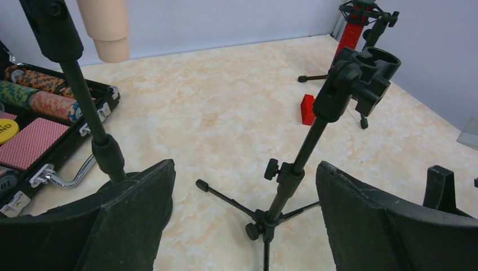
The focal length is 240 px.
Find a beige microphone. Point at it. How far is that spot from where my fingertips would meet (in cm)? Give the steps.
Where the fingertips would meet: at (242, 167), depth ~ 14.9 cm
Beige microphone: at (103, 12), depth ~ 16.9 cm
Ahead = object depth - fingertip depth = 16.9 - 14.9 = 2.0 cm
Right of the fingertips ~ -9.7 cm
Down from the fingertips ~ -10.5 cm
Straight-line distance = sqrt(ahead**2 + right**2 + down**2) = sqrt(2.0**2 + (-9.7)**2 + (-10.5)**2) = 14.4 cm
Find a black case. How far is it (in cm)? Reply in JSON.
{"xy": [20, 194], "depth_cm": 30.0}
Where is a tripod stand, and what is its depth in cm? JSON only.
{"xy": [361, 73], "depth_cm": 14.9}
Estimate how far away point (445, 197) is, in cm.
23.8
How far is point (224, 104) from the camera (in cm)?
51.9
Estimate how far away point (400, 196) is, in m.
0.42
